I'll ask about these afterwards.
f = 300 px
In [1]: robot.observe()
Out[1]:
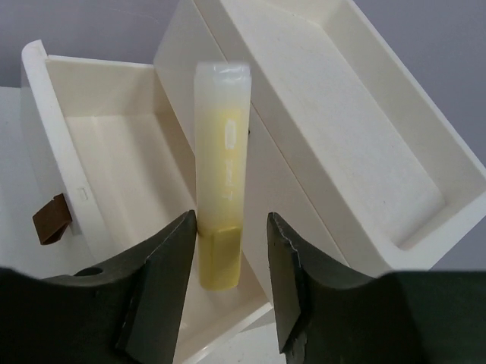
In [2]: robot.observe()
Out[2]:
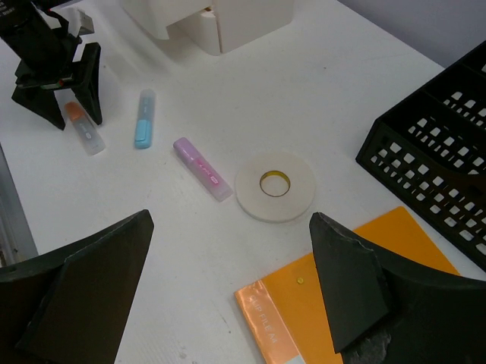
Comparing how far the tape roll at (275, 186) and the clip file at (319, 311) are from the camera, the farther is the tape roll.
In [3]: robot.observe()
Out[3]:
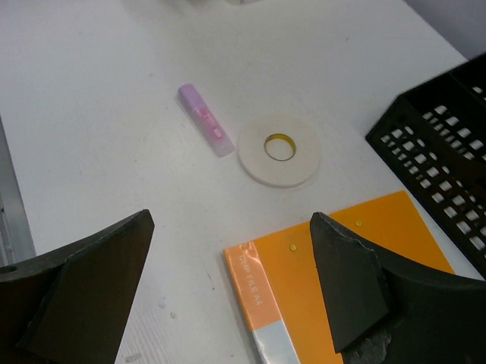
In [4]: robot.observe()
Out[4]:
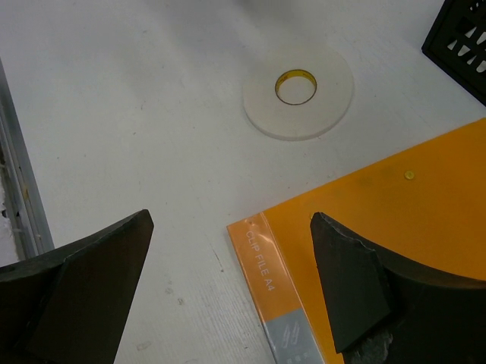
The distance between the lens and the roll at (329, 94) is 29.3 centimetres.
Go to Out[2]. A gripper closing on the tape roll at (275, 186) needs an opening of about 10.8 centimetres.
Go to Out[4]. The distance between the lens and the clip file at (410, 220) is 24.0 centimetres.
